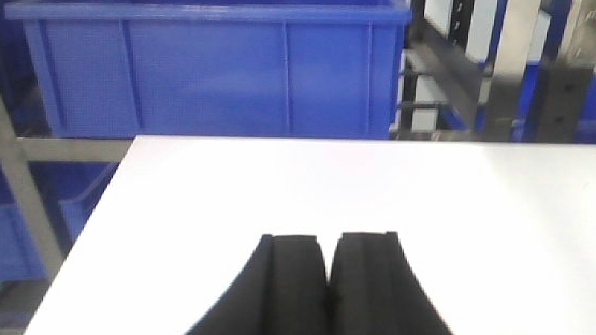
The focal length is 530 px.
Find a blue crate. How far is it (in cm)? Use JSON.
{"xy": [212, 62], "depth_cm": 63.1}
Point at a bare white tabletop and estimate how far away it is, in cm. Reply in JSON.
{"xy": [512, 223], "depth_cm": 48.2}
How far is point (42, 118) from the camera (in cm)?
72.4
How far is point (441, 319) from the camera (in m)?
0.09
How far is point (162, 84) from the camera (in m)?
0.65
